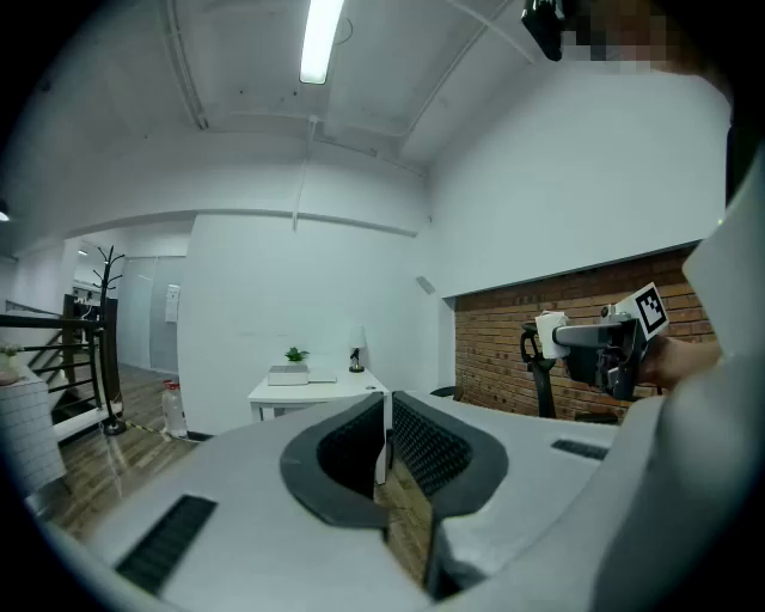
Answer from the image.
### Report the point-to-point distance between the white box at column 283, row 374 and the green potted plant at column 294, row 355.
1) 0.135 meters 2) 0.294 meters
2)

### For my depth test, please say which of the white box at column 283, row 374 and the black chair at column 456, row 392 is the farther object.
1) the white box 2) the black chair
2)

